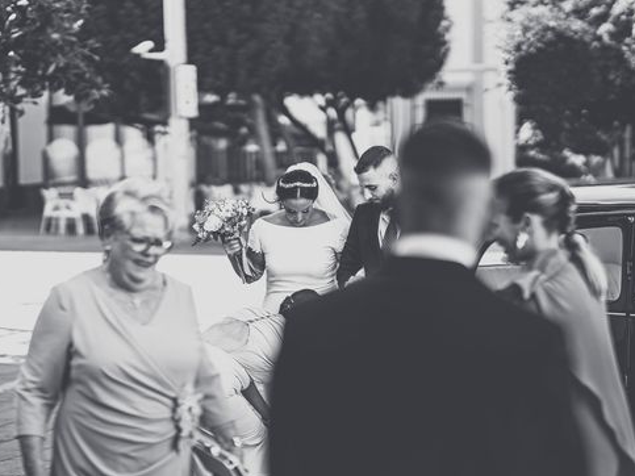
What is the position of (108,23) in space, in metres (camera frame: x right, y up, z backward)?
(-4.06, 4.17, -29.54)

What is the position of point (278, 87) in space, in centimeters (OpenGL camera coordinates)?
(-85, 324, -3273)

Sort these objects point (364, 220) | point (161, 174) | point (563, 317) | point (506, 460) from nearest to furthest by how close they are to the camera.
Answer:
point (506, 460), point (563, 317), point (364, 220), point (161, 174)

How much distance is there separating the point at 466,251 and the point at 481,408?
0.28m

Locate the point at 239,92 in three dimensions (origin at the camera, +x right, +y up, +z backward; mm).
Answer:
(-1535, 2876, -30123)

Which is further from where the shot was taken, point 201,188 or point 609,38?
point 201,188

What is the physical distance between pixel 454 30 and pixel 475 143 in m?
42.0

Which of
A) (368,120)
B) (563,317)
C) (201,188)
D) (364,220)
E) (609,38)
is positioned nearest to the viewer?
(563,317)

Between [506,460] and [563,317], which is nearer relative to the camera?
[506,460]

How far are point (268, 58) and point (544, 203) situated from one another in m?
25.8

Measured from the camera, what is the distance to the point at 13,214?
3740 cm

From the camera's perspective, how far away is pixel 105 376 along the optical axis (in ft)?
14.4

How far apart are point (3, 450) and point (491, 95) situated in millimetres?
35326

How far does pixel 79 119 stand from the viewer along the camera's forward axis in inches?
1440

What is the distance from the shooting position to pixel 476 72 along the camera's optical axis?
4413 cm

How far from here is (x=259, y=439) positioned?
267 inches

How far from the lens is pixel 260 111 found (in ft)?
111

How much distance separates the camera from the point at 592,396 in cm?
400

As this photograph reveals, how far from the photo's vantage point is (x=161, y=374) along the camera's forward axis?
445 cm

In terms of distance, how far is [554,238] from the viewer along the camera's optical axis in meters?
4.29

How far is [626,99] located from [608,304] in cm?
2024

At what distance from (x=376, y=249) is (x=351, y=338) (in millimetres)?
4462
